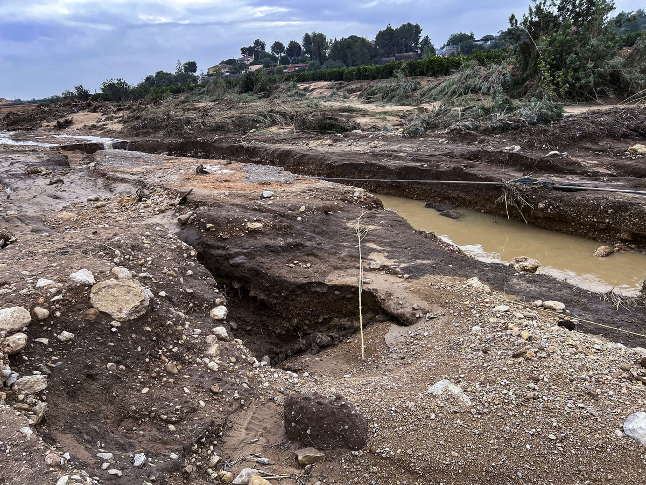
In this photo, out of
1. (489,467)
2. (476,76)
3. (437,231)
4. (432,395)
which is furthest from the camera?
(476,76)

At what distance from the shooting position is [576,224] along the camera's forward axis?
247 inches

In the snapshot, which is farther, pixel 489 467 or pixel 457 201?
pixel 457 201

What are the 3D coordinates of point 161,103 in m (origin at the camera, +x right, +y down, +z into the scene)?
(-7.63, -6.59, 19.50)

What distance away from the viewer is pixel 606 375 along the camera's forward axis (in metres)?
2.47

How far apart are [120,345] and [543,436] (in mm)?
2520

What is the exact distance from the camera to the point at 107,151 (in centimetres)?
922

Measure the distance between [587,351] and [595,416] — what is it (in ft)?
1.83

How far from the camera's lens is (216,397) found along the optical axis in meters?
2.56

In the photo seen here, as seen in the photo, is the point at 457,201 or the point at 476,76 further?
the point at 476,76

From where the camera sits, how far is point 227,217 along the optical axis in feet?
14.9

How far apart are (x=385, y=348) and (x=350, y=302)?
709 millimetres

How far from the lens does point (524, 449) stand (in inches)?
84.7

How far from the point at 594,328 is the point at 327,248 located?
249 centimetres

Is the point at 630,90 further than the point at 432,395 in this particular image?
Yes

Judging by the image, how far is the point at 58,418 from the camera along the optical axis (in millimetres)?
2102

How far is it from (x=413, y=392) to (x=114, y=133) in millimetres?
16317

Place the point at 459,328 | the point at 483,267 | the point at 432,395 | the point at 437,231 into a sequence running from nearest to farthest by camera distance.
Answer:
1. the point at 432,395
2. the point at 459,328
3. the point at 483,267
4. the point at 437,231

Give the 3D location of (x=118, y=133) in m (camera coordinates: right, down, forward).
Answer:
(-7.73, -4.11, 15.54)

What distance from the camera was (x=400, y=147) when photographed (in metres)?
9.59

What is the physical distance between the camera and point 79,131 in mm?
17188

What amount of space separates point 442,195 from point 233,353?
5.98m

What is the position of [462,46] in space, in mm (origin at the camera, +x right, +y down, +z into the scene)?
(16247, -22847, 48094)
